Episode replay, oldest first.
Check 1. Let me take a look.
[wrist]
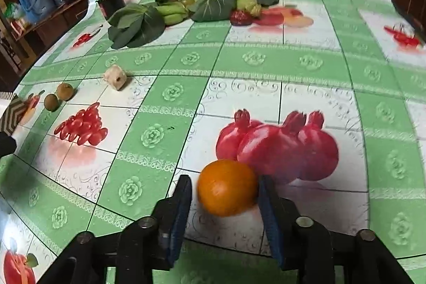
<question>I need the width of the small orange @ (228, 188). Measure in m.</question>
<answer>0.033 metres</answer>
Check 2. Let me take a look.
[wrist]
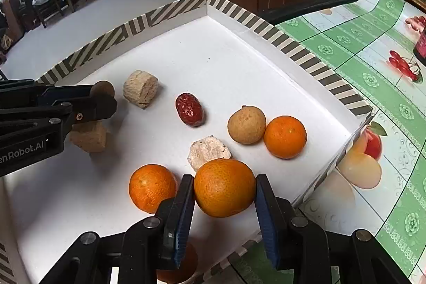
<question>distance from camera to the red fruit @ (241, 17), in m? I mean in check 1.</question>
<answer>0.247 metres</answer>
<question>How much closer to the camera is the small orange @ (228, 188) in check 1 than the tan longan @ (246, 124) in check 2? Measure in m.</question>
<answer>0.039 metres</answer>
